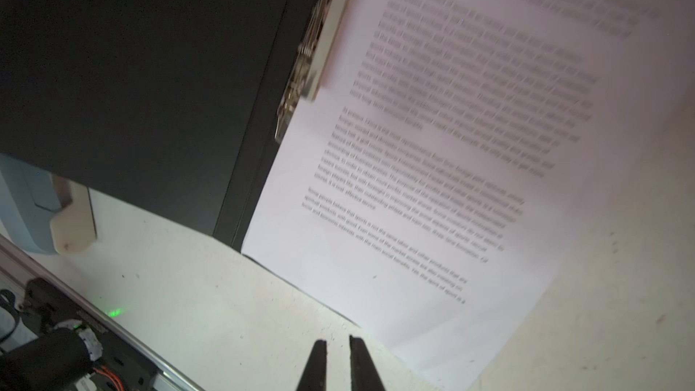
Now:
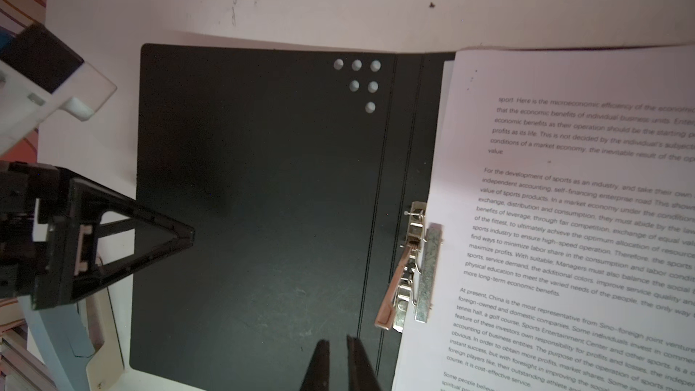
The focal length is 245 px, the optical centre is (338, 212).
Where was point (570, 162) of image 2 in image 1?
out of view
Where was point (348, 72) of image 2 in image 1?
out of view
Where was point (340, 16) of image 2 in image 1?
out of view
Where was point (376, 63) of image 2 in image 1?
out of view
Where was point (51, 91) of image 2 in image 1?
moved
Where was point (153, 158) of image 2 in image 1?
out of view
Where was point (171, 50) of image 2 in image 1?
out of view
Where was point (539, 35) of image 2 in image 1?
out of view
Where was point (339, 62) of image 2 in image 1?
out of view
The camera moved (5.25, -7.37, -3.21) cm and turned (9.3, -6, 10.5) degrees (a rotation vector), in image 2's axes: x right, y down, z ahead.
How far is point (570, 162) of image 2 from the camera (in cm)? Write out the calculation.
In image 1: out of view, so can't triangulate
Depth by eye ≈ 16.1 cm
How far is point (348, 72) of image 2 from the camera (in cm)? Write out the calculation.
In image 1: out of view, so can't triangulate
Depth by eye ≈ 20.1 cm
